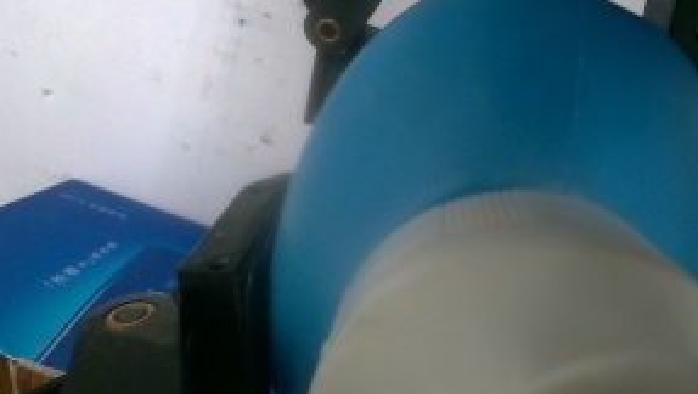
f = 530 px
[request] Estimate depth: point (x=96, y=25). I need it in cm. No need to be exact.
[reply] approximately 35 cm
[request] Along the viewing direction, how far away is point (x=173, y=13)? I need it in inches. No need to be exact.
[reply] approximately 13 in
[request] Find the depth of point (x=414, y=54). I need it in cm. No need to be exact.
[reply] approximately 7 cm
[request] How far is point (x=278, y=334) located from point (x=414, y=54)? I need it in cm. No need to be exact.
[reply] approximately 5 cm
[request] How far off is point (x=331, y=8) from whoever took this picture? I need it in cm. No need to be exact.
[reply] approximately 10 cm
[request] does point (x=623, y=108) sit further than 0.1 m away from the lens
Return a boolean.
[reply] false
